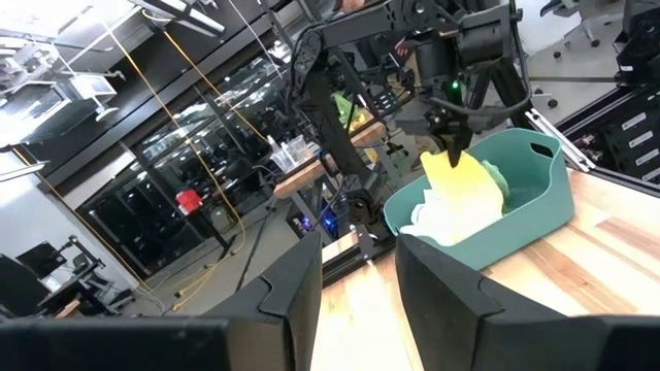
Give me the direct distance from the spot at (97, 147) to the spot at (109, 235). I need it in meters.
About 1.24m

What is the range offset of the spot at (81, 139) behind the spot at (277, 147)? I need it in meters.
About 2.08m

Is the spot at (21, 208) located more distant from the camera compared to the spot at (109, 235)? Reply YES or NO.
NO

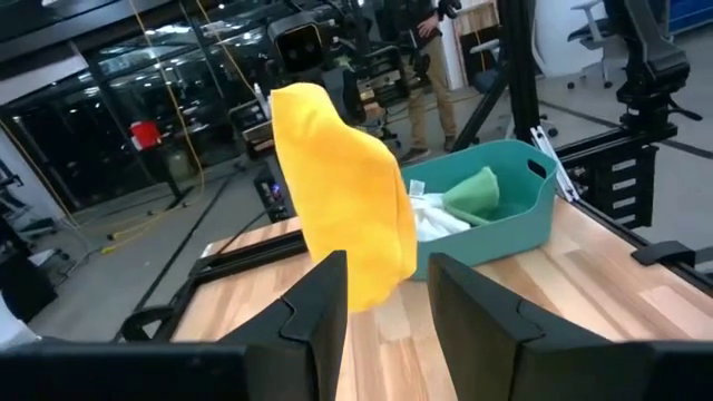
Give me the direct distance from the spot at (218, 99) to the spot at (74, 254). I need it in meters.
About 2.32m

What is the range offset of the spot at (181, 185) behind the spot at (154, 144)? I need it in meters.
About 0.64m

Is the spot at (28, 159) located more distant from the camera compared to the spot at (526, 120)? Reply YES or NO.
YES

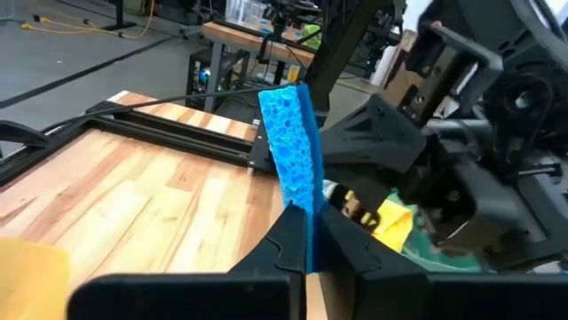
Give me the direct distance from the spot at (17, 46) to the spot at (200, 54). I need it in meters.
About 1.85m

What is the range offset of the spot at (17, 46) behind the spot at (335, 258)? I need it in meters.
About 2.61m

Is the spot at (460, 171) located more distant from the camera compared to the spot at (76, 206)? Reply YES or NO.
NO

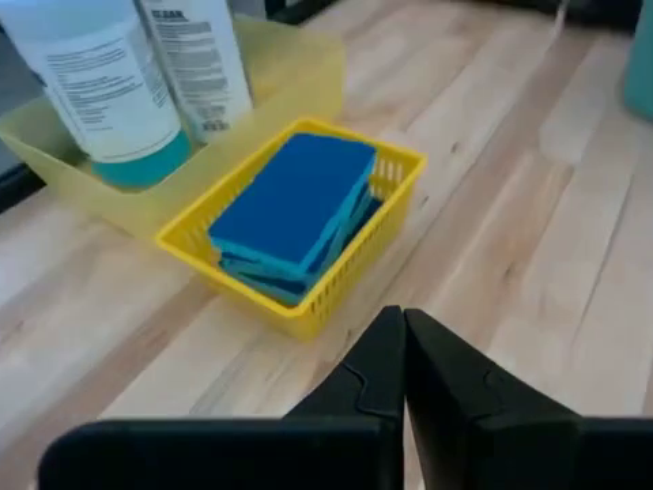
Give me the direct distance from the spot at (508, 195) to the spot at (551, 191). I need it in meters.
About 0.04m

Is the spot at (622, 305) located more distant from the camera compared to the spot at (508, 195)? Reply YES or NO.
NO

